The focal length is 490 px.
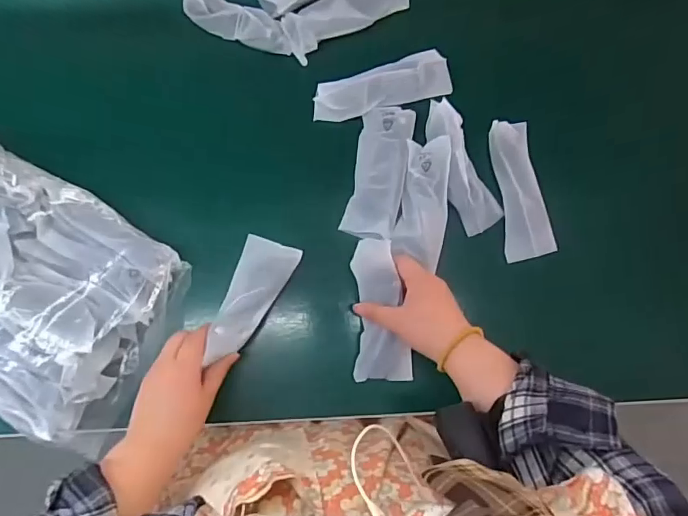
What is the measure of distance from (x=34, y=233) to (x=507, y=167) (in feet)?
1.606

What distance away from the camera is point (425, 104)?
53.7 centimetres

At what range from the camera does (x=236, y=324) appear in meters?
0.473

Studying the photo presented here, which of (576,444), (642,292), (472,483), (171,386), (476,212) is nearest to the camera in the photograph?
(472,483)

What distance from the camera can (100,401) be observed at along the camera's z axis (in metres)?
0.483

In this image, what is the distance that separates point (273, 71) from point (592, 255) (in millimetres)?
663

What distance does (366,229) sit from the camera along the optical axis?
0.519 m

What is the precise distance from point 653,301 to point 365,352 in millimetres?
635

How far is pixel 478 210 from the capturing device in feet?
1.726

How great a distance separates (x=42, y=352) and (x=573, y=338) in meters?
0.920

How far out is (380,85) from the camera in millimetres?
520

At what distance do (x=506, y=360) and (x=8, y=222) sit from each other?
0.480 metres

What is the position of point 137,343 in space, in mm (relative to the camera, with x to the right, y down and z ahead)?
(-215, 88, 500)

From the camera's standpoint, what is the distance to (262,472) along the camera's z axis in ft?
1.206

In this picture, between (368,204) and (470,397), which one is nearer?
(470,397)

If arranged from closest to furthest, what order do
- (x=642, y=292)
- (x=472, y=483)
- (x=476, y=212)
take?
(x=472, y=483)
(x=476, y=212)
(x=642, y=292)

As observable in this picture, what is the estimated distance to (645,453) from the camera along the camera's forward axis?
5.291ft

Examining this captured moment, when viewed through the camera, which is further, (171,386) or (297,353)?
(297,353)

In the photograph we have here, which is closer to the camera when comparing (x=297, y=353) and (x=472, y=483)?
(x=472, y=483)

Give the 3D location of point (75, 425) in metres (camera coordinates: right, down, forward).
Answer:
(-0.261, 0.162, 0.465)

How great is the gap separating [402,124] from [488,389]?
0.920 feet

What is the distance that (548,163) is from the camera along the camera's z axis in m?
0.906

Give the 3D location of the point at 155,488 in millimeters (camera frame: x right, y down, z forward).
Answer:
(-149, 182, 380)
